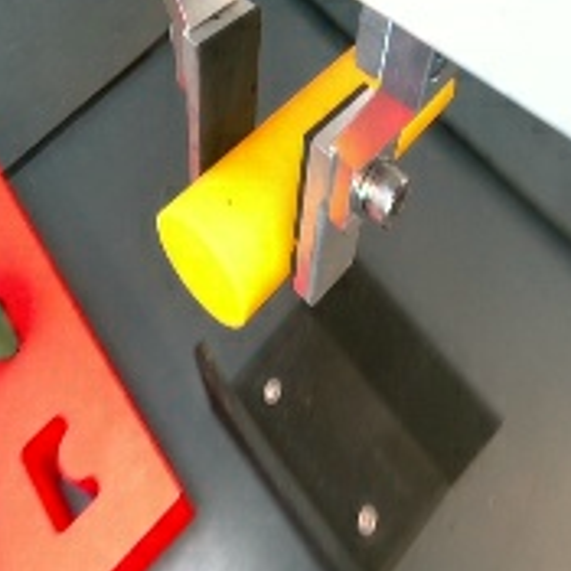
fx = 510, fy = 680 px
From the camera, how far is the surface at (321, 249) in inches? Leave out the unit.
5.1
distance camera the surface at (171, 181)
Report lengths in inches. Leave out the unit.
14.5
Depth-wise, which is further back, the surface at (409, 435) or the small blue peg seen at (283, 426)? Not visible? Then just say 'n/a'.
n/a
